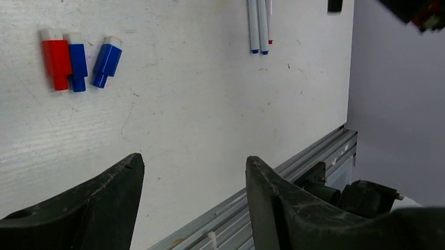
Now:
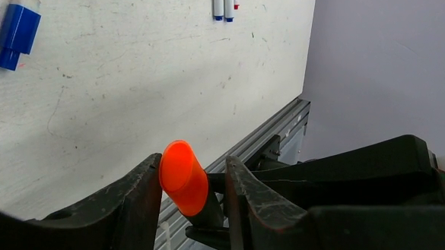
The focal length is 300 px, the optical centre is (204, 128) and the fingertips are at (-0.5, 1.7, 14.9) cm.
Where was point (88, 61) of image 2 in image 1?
[151, 84]
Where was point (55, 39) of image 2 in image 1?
[130, 67]
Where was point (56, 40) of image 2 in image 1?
[130, 68]
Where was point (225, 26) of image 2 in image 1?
[261, 58]
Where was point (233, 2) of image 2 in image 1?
[268, 38]
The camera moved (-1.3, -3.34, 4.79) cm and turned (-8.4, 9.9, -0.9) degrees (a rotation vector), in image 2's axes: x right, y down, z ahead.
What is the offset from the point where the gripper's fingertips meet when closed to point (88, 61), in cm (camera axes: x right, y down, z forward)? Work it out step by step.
In image 1: (151, 84)
Lens distortion: small
Without the rotation = (151, 84) rotated by (8.4, -9.9, 0.9) degrees = (93, 33)
Disparity in y = 33 - 61 = -28 px
Pixels from centre = 33 - 128 = -95 px
Depth = (focal length · move down - pixels from centre · move ahead) / disparity = (300 · (-3.34) - (-95) · 4.79) / (-28) = (-1002 - (-455.05)) / (-28) = -546.95 / (-28) = 19.5 cm
Right of the camera = (x - centre x) · depth / focal length = (88 - 204) · 19.5 / 300 = -7.5 cm
Down from the camera = (y - centre y) · depth / focal length = (61 - 128) · 19.5 / 300 = -4.4 cm
Offset = (right, down, depth) - fingertips = (-7.5, -4.4, 19.5) - (-0.5, 1.7, 14.9) = (-7.0, -6.1, 4.6) cm
Is that point where the fingertips would close? no
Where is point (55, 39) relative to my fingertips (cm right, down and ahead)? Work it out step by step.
In image 1: (130, 67)
Lens distortion: small, but the shift is too small to rely on once the turn is undone
Estimated depth ≈ 18.1 cm
Right of the camera = (x - centre x) · depth / focal length = (55 - 204) · 18.1 / 300 = -9.0 cm
Down from the camera = (y - centre y) · depth / focal length = (39 - 128) · 18.1 / 300 = -5.4 cm
Offset = (right, down, depth) - fingertips = (-9.0, -5.4, 18.1) - (-0.5, 1.7, 14.9) = (-8.5, -7.1, 3.2) cm
Is that point where the fingertips would close? no
